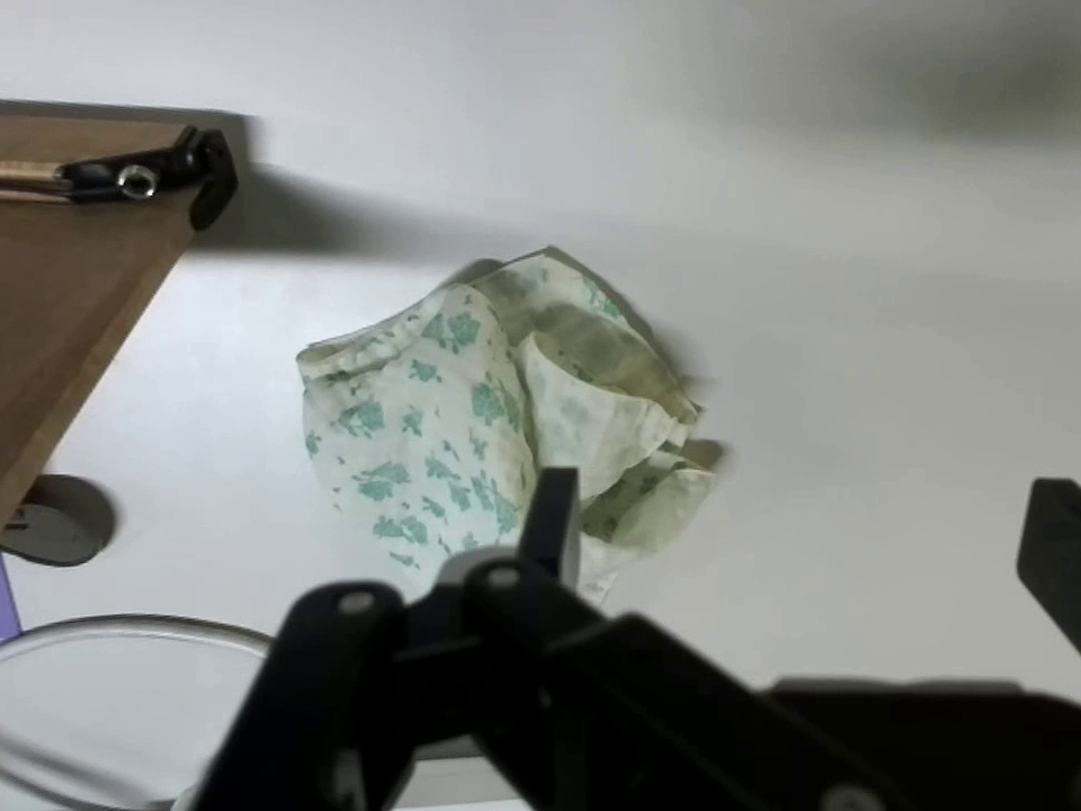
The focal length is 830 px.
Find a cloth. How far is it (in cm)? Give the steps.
Location: (420, 451)
Edges: (348, 526), (675, 363)
Apparent size = √((675 - 348)² + (526 - 363)²) = 365 px
Physical size ≈ 16.4 cm
Depth = focal length · physical size / apparent size = 830 · 16.4 / 365 = 37.3 cm
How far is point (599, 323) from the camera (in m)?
0.364
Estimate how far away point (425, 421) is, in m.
0.332
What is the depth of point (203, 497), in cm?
38.6
